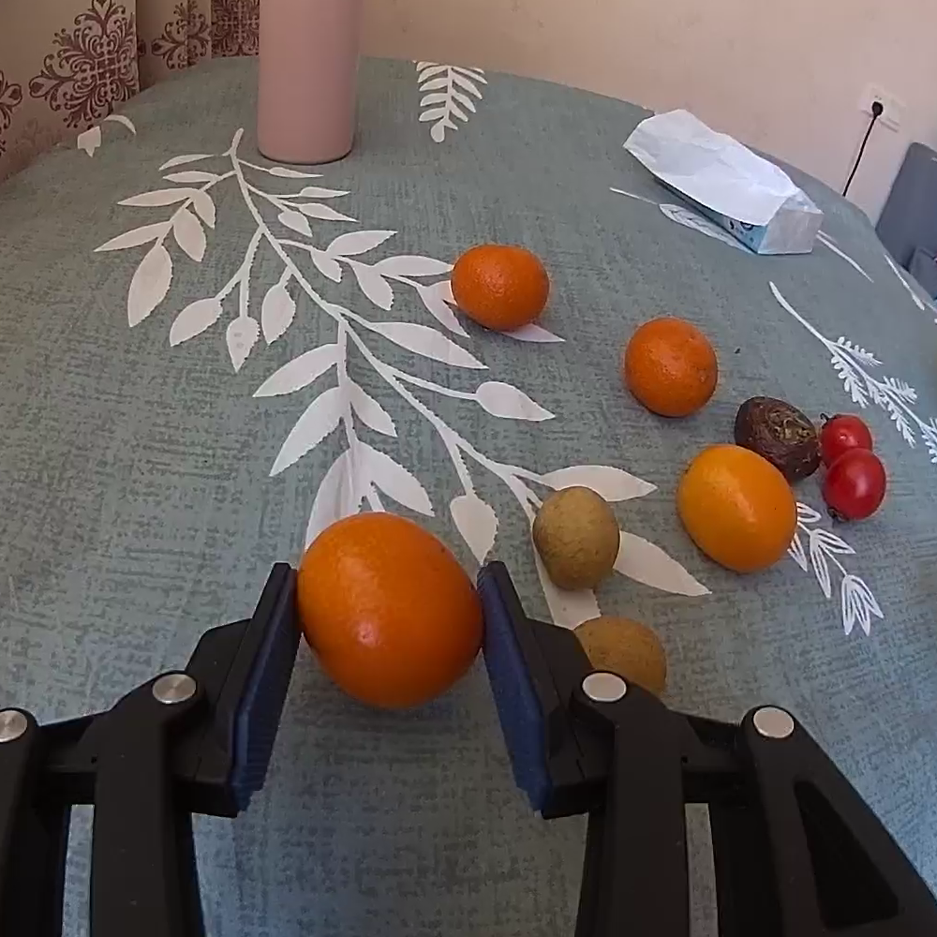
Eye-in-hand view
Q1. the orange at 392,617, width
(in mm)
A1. 33 millimetres

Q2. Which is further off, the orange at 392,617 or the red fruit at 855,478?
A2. the red fruit

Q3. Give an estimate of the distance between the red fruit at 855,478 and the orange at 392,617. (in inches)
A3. approx 7.9 inches

